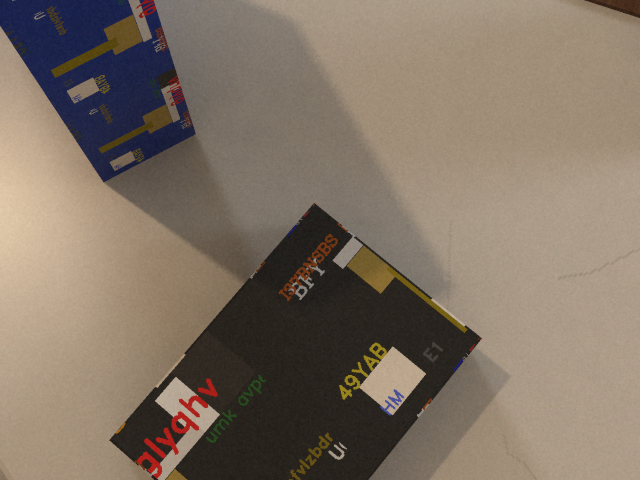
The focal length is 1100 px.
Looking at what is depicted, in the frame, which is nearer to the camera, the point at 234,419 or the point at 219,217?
the point at 234,419

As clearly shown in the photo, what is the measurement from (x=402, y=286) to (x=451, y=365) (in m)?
0.027

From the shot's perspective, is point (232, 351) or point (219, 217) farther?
point (219, 217)

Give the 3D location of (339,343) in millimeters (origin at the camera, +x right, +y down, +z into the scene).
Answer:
(6, 30, 316)

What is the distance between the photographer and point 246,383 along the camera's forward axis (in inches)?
12.33

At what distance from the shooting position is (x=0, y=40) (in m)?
0.364

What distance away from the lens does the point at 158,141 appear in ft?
1.131

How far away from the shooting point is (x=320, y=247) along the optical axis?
322mm

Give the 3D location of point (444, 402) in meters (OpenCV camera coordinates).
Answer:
(0.038, 0.050, 0.338)

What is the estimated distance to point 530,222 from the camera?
1.153ft

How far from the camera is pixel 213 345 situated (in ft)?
1.035

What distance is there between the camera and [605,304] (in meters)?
0.346

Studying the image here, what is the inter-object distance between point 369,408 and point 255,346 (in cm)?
3.7

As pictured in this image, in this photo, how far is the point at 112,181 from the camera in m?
0.353

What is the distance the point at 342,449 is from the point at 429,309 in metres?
0.047

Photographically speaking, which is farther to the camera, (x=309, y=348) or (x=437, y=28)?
(x=437, y=28)

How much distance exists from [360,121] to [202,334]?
3.58 inches
